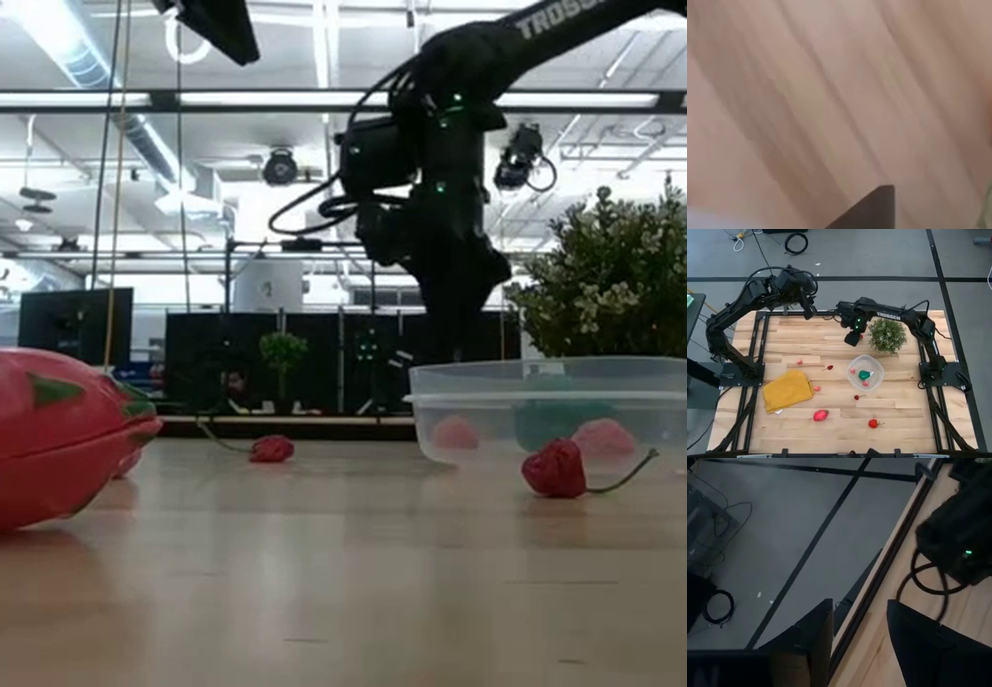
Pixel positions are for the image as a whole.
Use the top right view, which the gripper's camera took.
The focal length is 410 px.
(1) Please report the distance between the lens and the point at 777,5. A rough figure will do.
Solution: 7 in
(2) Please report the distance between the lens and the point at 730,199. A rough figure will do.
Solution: 9 in
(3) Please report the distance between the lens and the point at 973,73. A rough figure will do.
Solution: 7 in
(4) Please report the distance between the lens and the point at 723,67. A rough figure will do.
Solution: 8 in
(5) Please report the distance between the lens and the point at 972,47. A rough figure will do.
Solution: 7 in
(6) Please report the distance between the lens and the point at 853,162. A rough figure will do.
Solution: 8 in
